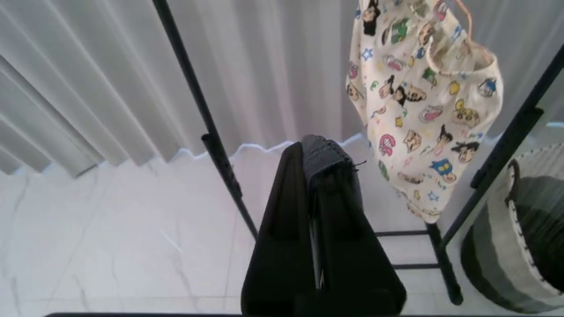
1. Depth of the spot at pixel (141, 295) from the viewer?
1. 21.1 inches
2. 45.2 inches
2. 45.2 inches
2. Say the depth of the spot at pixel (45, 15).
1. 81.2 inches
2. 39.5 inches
2. 39.5 inches
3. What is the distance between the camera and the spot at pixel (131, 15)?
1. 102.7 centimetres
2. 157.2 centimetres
1. 102.7 centimetres
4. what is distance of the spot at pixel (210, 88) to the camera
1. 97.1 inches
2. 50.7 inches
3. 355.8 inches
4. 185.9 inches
2. 50.7 inches
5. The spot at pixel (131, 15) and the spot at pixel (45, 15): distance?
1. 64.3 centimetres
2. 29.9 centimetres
2. 29.9 centimetres
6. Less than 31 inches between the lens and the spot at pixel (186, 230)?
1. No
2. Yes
1. No
